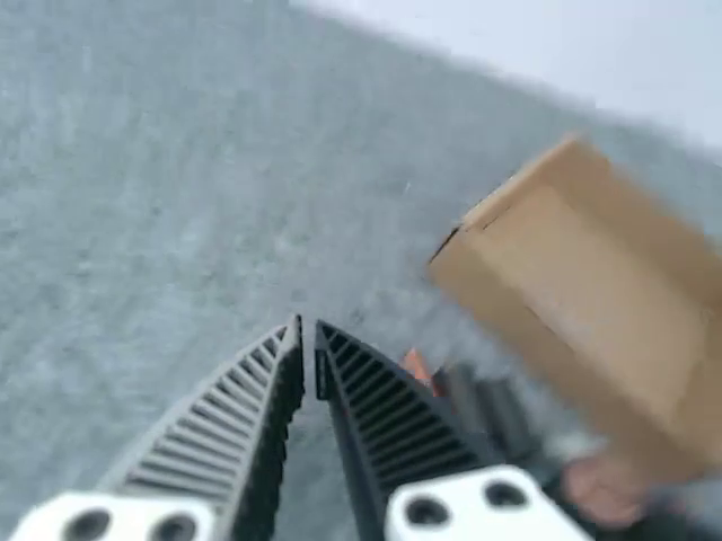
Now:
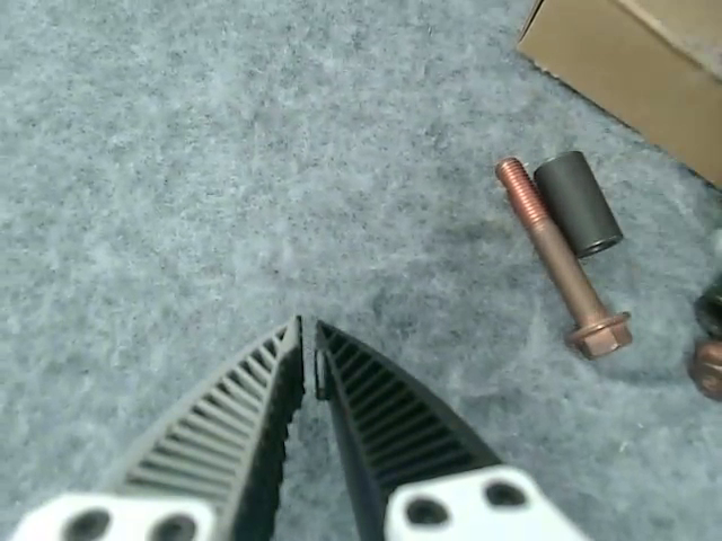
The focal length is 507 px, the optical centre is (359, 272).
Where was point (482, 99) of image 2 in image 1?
[395, 300]
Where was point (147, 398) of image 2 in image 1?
hidden
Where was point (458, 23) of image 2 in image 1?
[385, 239]
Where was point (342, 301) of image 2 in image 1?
hidden
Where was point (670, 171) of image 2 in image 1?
[526, 382]
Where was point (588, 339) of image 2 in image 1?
hidden
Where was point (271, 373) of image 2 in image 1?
on the gripper
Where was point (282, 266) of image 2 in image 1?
hidden
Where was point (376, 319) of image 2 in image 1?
hidden
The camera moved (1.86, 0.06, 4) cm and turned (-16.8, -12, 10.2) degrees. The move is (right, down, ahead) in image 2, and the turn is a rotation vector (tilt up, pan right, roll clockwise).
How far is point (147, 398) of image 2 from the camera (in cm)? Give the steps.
Match in image 1: hidden, so can't triangulate
Estimated depth ≈ 15.4 cm
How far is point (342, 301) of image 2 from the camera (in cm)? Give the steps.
Match in image 1: hidden, so can't triangulate
Estimated depth ≈ 16.8 cm
